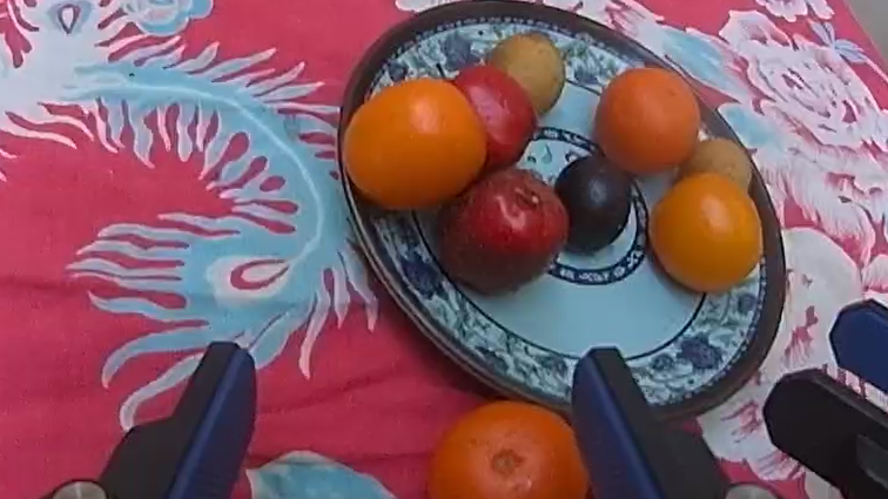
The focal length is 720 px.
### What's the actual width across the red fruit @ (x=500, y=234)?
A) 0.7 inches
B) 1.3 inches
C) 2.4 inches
B)

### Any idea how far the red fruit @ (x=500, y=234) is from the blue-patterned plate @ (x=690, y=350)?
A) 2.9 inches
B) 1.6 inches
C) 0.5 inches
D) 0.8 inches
A)

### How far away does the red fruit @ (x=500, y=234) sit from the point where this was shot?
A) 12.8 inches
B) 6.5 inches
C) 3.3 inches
B)

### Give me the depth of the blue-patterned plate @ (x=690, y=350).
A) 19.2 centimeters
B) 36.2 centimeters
A)

